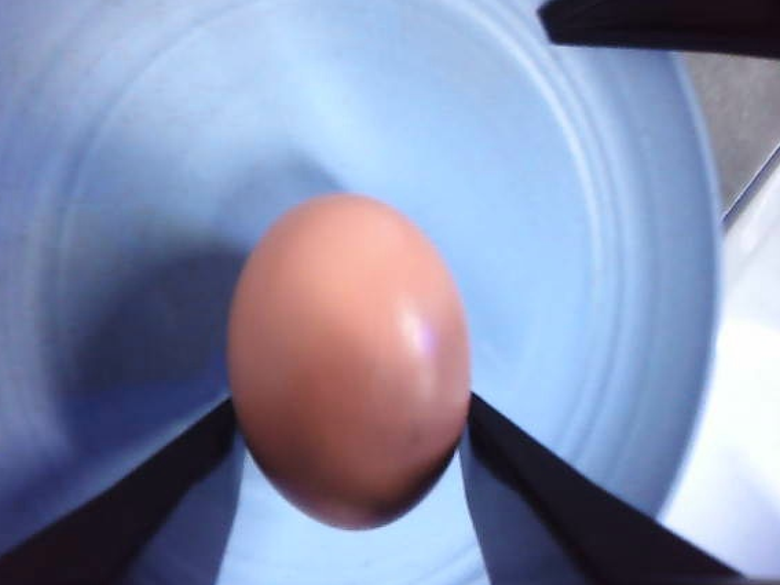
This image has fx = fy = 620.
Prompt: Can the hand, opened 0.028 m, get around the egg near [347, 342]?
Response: no

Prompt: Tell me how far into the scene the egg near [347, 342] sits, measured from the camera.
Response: 10.1 cm

